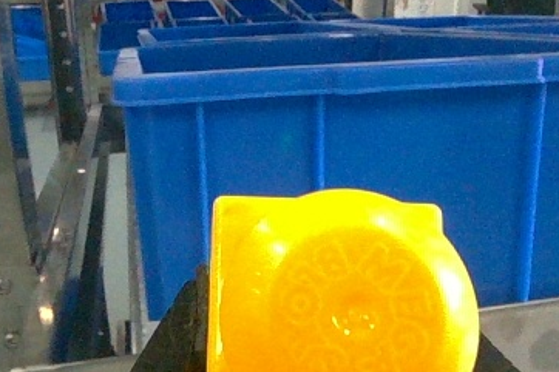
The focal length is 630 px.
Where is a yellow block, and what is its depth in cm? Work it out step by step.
Pixel: (345, 328)
Edges: (208, 352), (473, 365)
Size in pixels = √((473 - 208)² + (365 - 352)²) = 265 px
Physical size ≈ 2.9 cm
Distance from the camera = focal length · physical size / size in pixels = 630 · 2.9 / 265 = 6.9 cm
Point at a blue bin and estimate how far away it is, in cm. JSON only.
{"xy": [482, 127], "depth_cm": 36.7}
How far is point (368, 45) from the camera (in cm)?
71.0
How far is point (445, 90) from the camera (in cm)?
35.6
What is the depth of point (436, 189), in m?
0.37
